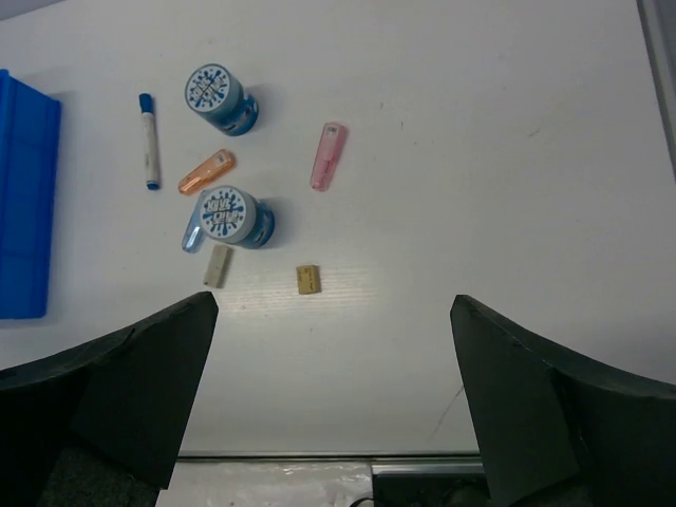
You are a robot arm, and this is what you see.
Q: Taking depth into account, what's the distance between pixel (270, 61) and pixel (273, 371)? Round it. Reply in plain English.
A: Close to 40 cm.
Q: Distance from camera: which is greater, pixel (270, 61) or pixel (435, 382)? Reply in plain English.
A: I think pixel (270, 61).
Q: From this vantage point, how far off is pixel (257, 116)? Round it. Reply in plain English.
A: Roughly 54 cm.
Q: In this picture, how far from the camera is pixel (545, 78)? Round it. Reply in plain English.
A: 46 cm.
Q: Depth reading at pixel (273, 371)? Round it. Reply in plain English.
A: Close to 50 cm.
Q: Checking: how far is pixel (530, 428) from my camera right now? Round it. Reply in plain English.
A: The camera is 8 cm from pixel (530, 428).
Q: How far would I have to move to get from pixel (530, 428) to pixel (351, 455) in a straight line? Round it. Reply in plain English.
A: approx 42 cm
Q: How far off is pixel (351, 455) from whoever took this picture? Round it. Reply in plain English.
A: 46 cm.
